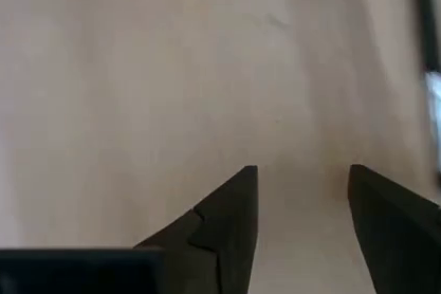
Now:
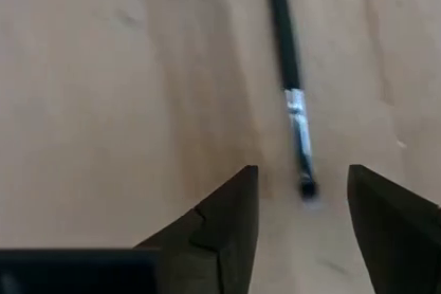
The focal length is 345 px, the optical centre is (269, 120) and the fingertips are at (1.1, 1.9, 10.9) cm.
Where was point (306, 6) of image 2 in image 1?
out of view
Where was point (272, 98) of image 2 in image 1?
[414, 90]
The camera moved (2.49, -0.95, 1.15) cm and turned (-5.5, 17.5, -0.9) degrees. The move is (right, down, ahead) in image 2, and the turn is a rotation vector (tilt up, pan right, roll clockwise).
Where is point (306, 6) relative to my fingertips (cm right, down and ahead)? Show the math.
Same point in image 1: out of view, so can't triangulate
Depth ≈ 11.2 cm
Right of the camera = (x - centre x) · depth / focal length = (306 - 269) · 11.2 / 345 = 1.2 cm
Down from the camera = (y - centre y) · depth / focal length = (6 - 120) · 11.2 / 345 = -3.7 cm
Offset = (right, down, depth) - fingertips = (1.2, -3.7, 11.2) - (1.1, 1.9, 10.9) = (0.1, -5.6, 0.3) cm
Between the fingers? no
